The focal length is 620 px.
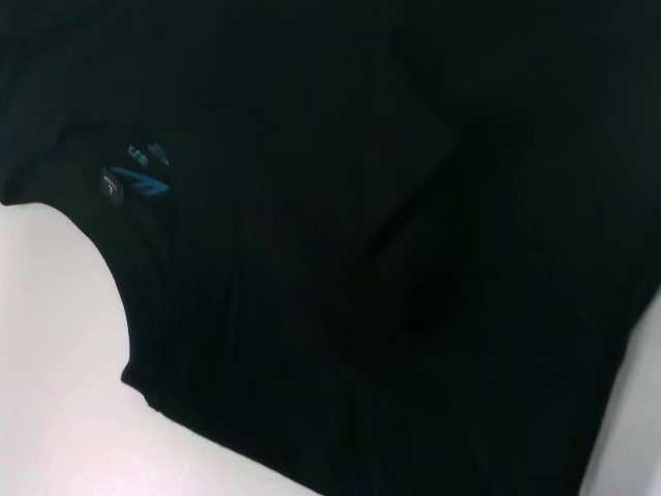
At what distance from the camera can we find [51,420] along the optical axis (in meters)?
0.334

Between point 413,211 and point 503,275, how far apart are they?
0.157ft

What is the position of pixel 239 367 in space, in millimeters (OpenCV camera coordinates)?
(-48, 58, 310)

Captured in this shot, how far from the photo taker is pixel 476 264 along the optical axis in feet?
0.903

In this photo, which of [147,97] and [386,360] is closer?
[386,360]

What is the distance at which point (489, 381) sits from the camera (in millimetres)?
273

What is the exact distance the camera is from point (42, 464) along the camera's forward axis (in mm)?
332

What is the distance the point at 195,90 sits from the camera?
31.9 cm

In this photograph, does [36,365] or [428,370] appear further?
[36,365]

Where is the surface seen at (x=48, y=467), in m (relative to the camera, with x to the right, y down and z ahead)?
(-0.151, 0.114, 0.330)

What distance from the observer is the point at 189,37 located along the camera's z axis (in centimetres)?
32.6

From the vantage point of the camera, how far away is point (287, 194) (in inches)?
11.60

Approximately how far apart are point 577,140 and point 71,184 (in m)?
0.269

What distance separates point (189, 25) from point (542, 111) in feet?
0.602

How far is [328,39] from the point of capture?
290 millimetres

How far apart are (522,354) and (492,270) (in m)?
0.038

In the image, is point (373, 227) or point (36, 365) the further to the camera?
point (36, 365)

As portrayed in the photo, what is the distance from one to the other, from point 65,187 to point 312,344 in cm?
17.9

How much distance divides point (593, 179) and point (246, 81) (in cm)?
16.6

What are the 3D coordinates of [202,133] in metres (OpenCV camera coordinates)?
(-0.068, -0.059, 0.318)

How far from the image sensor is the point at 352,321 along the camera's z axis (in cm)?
28.9
